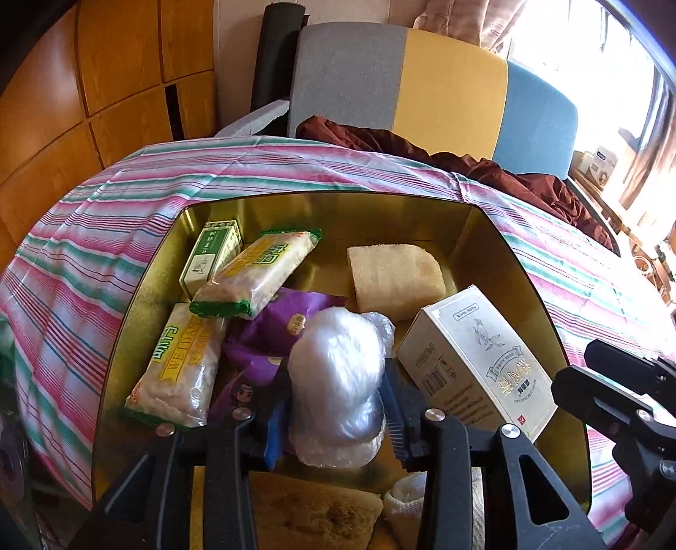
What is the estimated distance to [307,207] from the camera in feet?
0.69

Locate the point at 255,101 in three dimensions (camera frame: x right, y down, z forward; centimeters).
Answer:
(-31.7, -77.1, 78.3)

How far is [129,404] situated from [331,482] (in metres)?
0.12

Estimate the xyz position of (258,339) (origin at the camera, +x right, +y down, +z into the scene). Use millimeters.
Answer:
(-46, 26, 148)

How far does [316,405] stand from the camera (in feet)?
0.28

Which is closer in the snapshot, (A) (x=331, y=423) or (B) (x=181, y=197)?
(A) (x=331, y=423)

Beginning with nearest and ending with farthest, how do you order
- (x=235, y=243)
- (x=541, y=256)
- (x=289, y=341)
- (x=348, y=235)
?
(x=289, y=341) → (x=235, y=243) → (x=348, y=235) → (x=541, y=256)

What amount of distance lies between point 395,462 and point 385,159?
1.252ft

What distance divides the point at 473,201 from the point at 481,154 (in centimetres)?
61.1

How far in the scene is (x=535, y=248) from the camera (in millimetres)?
267

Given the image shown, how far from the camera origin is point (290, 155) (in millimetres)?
353

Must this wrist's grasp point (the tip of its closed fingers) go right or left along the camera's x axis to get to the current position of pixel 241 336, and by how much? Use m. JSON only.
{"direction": "left", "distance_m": 0.057}

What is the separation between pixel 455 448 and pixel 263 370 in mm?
96

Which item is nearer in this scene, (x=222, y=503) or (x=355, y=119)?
(x=222, y=503)

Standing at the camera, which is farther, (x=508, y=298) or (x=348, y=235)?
(x=348, y=235)

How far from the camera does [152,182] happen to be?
32.0cm

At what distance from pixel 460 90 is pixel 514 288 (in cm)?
83.3

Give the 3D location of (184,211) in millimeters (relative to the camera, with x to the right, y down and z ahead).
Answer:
(-128, -72, 185)

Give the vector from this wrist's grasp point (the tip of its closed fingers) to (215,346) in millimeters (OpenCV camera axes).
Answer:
(-71, -5, 10)

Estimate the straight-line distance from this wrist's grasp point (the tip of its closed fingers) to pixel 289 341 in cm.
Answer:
2.9

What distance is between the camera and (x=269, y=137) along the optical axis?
0.39 meters

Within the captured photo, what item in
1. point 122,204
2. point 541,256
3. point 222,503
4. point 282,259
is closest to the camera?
point 222,503

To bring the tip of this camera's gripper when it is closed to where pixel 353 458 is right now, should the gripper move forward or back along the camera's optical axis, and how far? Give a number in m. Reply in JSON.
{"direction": "back", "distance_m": 0.043}

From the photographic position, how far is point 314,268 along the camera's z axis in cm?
21.4

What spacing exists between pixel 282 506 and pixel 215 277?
0.14 m

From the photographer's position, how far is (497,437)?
6.2 centimetres

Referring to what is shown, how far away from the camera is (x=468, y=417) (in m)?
0.11
